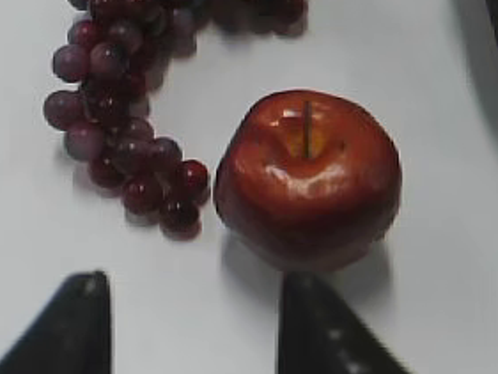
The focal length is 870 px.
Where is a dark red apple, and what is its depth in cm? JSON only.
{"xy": [311, 176], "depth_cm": 32.4}
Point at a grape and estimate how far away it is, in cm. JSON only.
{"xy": [165, 31], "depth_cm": 46.4}
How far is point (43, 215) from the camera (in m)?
0.400
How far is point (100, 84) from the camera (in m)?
0.408
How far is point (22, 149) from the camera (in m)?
0.426
